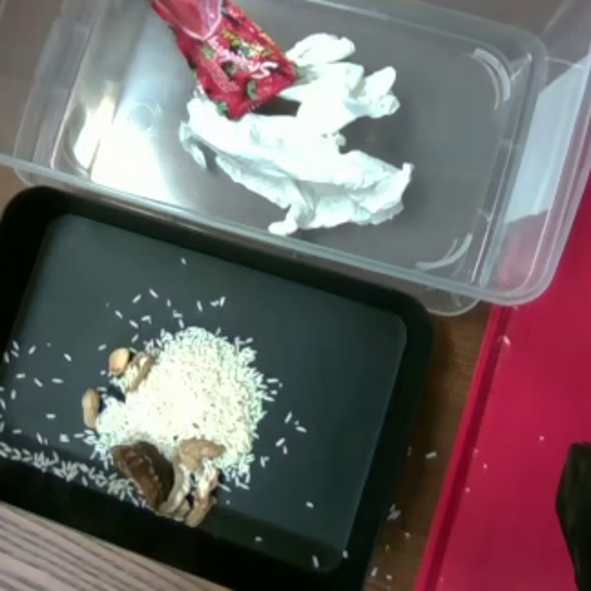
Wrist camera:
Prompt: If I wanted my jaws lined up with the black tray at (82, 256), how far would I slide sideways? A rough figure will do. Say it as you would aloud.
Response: Five inches left.

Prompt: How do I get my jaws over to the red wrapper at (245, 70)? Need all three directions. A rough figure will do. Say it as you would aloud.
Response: One inch left, one inch up, twelve inches forward.

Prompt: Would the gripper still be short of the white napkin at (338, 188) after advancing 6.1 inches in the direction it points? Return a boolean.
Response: True

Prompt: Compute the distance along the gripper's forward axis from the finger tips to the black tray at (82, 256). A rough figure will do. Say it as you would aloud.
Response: Eleven inches.

